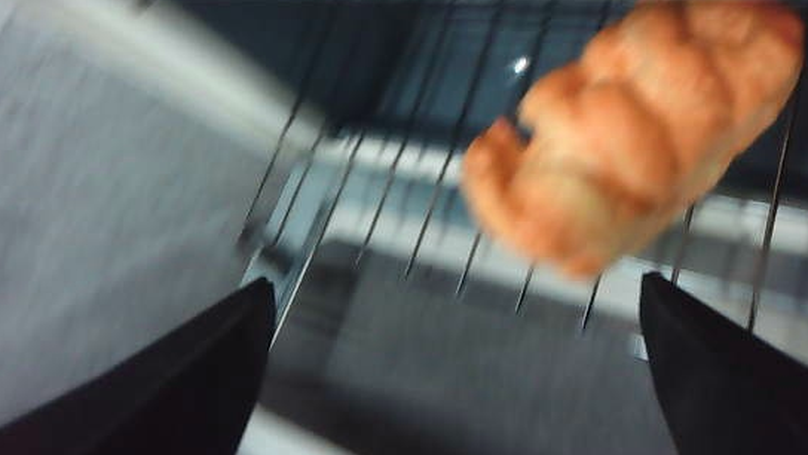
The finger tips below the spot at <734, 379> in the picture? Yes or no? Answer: no
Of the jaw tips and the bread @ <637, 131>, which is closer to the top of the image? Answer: the bread @ <637, 131>
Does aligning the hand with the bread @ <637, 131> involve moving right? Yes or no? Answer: yes
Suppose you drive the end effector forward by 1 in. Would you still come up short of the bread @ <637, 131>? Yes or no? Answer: yes
